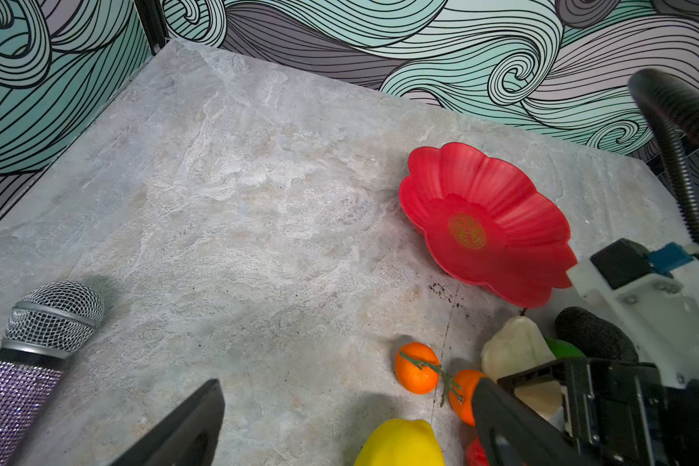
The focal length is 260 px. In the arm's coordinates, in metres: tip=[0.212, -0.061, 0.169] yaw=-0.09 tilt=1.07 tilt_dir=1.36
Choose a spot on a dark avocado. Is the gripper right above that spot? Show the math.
Dark avocado: pixel (593, 335)
Spot straight below the gripper: (304, 414)
Offset right in the picture ≈ 0.307 m
Offset up in the picture ≈ 0.066 m
Picture right, in the arm's axes = (cos(yaw), sin(yaw)) = (cos(-0.09), sin(-0.09)) = (0.996, -0.090)
Picture up, in the arm's axes = (-sin(yaw), cos(yaw)) = (0.090, 0.996)
Move = offset right * picture right + offset up * picture up = 0.307 * (0.996, -0.090) + 0.066 * (0.090, 0.996) = (0.312, 0.038) m
Goal = tip + move = (0.212, -0.061) + (0.312, 0.038) = (0.524, -0.023) m
Length of the move = sqrt(0.312^2 + 0.038^2) = 0.314 m
Lined up (within 0.02 m)? 0.314 >= 0.02, so no
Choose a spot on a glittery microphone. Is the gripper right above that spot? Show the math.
Glittery microphone: pixel (53, 319)
Spot straight below the gripper: (304, 414)
Offset right in the picture ≈ -0.189 m
Offset up in the picture ≈ 0.054 m
Picture right, in the arm's axes = (cos(yaw), sin(yaw)) = (cos(-0.09), sin(-0.09)) = (0.996, -0.090)
Picture up, in the arm's axes = (-sin(yaw), cos(yaw)) = (0.090, 0.996)
Move = offset right * picture right + offset up * picture up = -0.189 * (0.996, -0.090) + 0.054 * (0.090, 0.996) = (-0.183, 0.071) m
Goal = tip + move = (0.212, -0.061) + (-0.183, 0.071) = (0.029, 0.010) m
Length of the move = sqrt((-0.183)^2 + 0.071^2) = 0.196 m
Lined up (within 0.02 m)? 0.196 >= 0.02, so no
